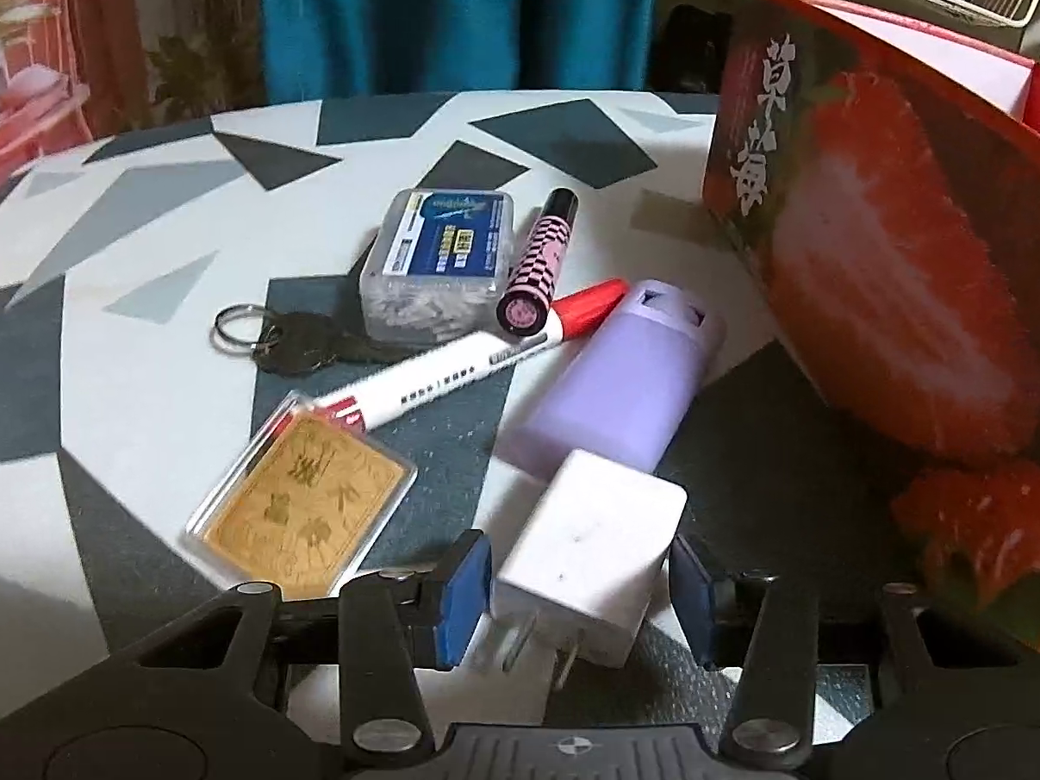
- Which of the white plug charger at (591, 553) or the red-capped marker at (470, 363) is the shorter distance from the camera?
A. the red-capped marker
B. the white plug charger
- B
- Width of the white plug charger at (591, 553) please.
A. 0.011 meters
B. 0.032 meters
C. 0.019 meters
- B
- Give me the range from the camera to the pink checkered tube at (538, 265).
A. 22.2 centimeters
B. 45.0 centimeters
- A
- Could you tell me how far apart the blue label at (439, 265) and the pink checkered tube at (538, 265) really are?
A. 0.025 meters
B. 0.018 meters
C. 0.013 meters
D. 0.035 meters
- D
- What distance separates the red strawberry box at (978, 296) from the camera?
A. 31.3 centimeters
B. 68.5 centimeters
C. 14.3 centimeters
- C
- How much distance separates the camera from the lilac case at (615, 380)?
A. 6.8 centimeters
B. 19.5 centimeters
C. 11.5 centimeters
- B
